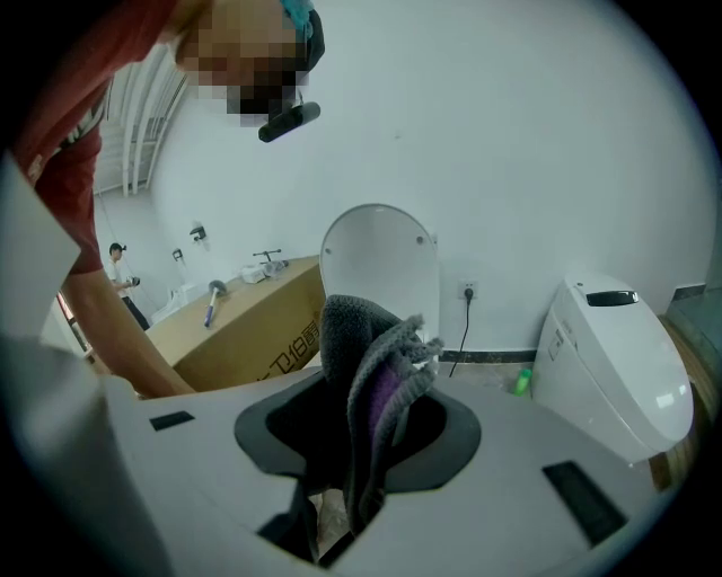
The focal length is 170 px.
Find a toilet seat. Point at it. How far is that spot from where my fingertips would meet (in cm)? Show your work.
Where the fingertips would meet: pixel (351, 364), depth ~ 10.7 cm
Toilet seat: pixel (377, 253), depth ~ 46.0 cm
Forward = object depth - fingertip depth = 46.0 - 10.7 = 35.3 cm
Right of the fingertips ~ 4.9 cm
Down from the fingertips ~ -14.0 cm
Distance = sqrt(forward**2 + right**2 + down**2) = sqrt(35.3**2 + 4.9**2 + (-14.0)**2) = 38.3 cm
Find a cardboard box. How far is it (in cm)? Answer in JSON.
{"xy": [262, 335], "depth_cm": 44.3}
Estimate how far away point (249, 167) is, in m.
0.72
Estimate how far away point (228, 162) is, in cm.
75.3
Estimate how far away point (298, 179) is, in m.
0.66
